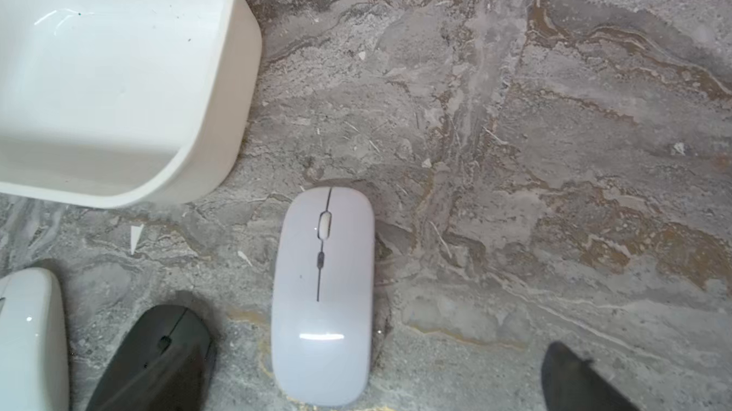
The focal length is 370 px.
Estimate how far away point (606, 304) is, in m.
0.20
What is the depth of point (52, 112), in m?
0.29
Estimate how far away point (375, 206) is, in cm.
23.4
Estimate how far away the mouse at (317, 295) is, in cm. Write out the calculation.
Real size ~ 5.4 cm
Endpoints: (273, 295), (372, 297)
Size in pixels = sqrt((372 - 273)**2 + (297 - 295)**2) = 99 px
Distance from the camera = focal length * real size / size in pixels = 370 * 5.4 / 99 = 20.2 cm
